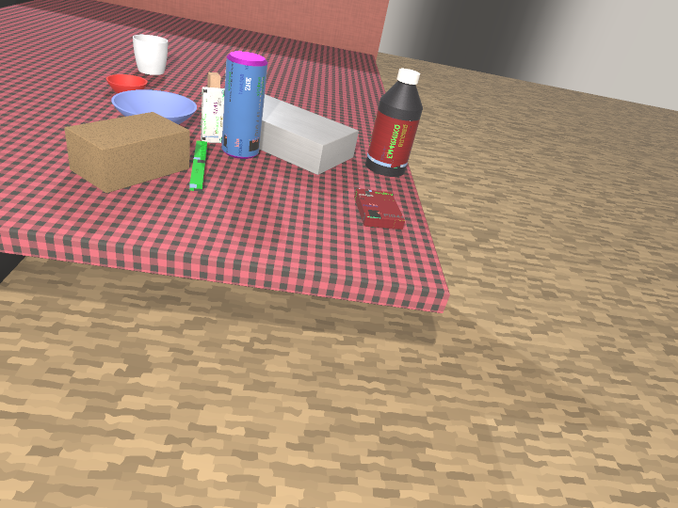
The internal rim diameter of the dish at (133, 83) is 59 millimeters.
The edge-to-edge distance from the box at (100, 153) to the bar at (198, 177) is 4 millimeters.
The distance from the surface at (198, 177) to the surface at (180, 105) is 221 millimeters.
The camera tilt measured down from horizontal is 33 deg.
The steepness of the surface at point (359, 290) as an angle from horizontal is 90 deg.
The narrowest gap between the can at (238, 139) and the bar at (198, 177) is 20 millimeters.
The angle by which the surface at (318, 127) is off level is 0 deg.
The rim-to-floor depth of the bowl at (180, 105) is 30 millimeters.
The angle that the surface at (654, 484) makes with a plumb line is 90 deg.
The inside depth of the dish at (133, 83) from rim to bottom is 16 millimeters.
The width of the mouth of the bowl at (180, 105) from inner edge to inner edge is 111 millimeters.
